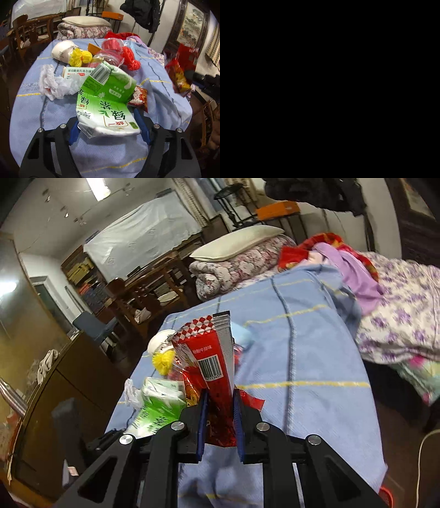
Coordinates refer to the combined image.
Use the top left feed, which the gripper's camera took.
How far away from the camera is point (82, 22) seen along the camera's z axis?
2.389ft

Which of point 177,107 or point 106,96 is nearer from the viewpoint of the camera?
point 106,96

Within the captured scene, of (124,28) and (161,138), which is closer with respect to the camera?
(161,138)

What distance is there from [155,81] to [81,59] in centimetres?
20.2

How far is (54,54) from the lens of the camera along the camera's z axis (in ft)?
0.62

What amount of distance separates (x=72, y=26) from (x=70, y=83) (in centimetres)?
96.3

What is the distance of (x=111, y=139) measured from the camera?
0.10m

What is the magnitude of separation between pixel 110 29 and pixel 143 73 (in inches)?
50.84

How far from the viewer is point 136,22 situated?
3.558 feet

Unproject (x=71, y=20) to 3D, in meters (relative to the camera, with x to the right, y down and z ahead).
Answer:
(-0.467, -0.814, 0.701)

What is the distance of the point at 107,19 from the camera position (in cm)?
132.0

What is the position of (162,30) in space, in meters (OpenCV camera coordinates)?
(0.901, -0.998, 0.992)

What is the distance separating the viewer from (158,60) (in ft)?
2.79

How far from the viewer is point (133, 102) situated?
0.435 feet

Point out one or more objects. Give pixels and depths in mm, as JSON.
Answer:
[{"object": "white plastic bag", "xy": [55, 83], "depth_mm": 108}, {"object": "crushed green tea carton", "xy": [107, 104], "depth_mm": 114}, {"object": "blue blanket", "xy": [158, 85], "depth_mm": 210}, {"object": "red snack packet", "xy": [138, 97], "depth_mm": 139}, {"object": "yellow pompom", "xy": [79, 57], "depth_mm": 170}]

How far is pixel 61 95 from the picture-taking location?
0.392ft

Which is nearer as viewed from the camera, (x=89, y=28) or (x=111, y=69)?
(x=111, y=69)

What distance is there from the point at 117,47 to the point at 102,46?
0.04 meters
